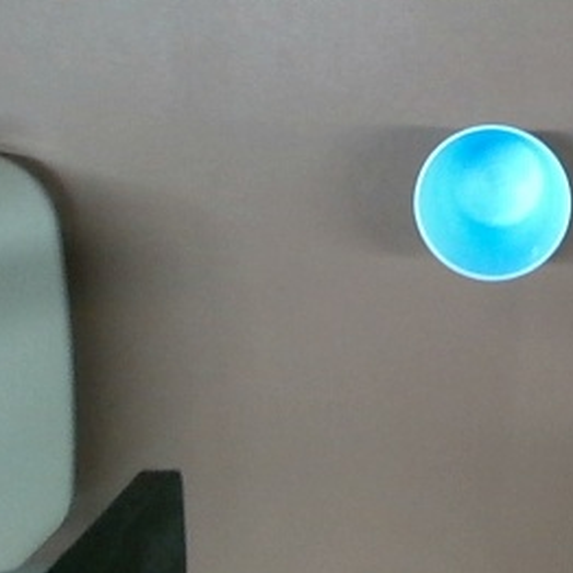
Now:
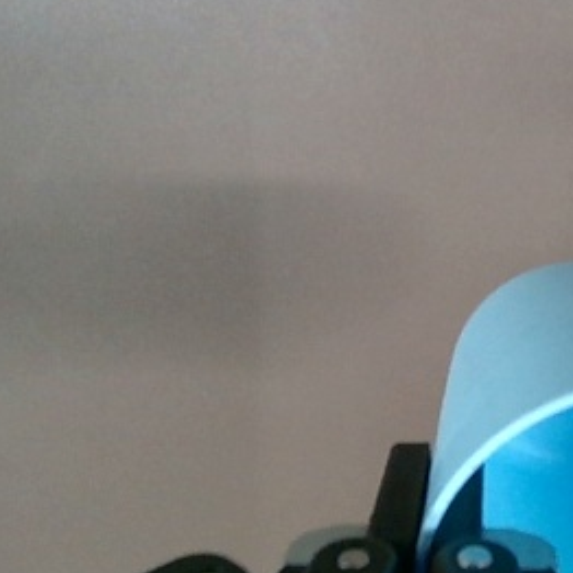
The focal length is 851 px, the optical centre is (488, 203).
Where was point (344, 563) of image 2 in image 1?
on the gripper
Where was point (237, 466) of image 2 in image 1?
[496, 406]
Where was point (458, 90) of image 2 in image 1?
out of view
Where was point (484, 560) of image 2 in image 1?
on the gripper
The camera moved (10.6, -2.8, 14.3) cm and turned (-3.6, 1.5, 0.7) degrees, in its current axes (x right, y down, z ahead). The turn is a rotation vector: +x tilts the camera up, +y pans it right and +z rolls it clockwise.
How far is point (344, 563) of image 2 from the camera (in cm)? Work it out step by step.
Same point in image 1: it moves with the camera, so can't triangulate
Estimated depth ≈ 11.7 cm
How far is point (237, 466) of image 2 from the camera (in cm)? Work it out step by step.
Same point in image 1: (496, 406)
Lens distortion: small
Without the rotation = (496, 406) rotated by (3.6, -1.5, -0.7) degrees = (476, 350)
Disparity in x = 476 − 237 = 239 px
Pixels from centre = 476 − 488 = -12 px
Depth = (focal length × move right − pixels from centre × move ahead) / disparity = (851 × 10.6 − (-12) × 14.3) / 239 = (9020.6 − (-171.6)) / 239 = 9192.2 / 239 = 38.5 cm
